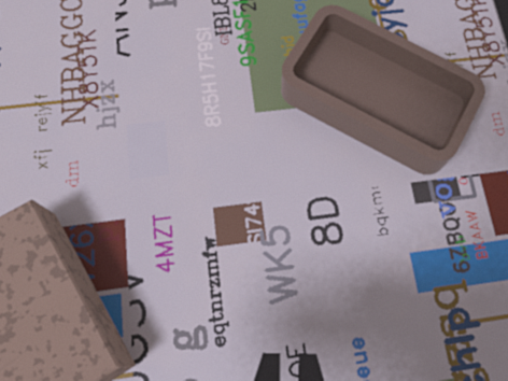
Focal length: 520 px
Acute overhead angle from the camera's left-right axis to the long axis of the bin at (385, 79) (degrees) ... 31
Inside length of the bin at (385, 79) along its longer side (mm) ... 74
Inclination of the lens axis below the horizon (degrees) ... 73
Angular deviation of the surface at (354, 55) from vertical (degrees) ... 90
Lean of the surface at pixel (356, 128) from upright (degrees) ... 0
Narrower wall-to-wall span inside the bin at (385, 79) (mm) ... 37
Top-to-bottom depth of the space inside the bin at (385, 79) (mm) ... 14
